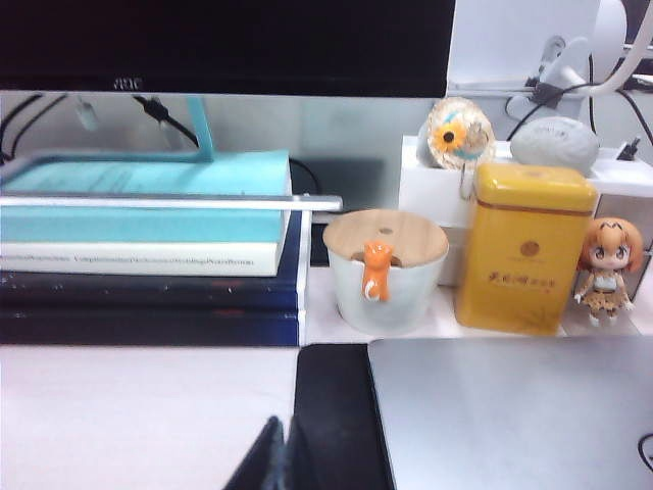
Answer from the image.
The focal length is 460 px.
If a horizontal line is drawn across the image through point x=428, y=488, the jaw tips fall above it.
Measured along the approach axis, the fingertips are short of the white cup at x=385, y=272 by 216 millimeters.
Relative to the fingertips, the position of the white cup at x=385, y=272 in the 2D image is higher.
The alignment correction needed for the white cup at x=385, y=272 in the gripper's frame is 43 millimeters right and 113 millimeters down.
